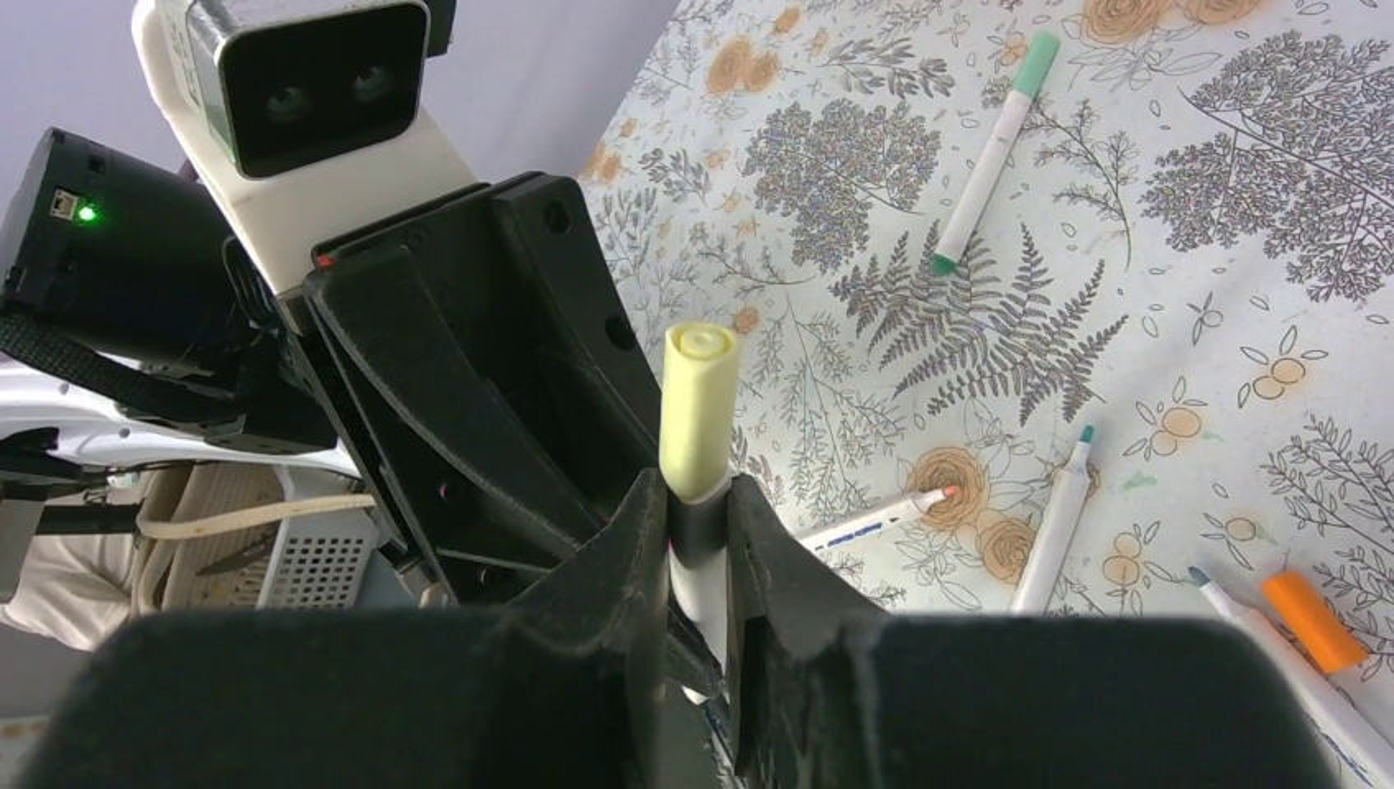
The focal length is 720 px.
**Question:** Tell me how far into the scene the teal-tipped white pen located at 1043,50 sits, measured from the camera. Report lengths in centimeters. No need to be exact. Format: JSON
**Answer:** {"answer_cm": 34}

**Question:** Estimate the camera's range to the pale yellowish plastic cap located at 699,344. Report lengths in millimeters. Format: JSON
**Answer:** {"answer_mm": 112}

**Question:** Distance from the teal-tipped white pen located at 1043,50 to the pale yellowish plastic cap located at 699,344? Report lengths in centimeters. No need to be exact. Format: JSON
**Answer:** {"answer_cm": 32}

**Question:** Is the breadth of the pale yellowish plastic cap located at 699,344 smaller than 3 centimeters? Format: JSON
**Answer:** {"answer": true}

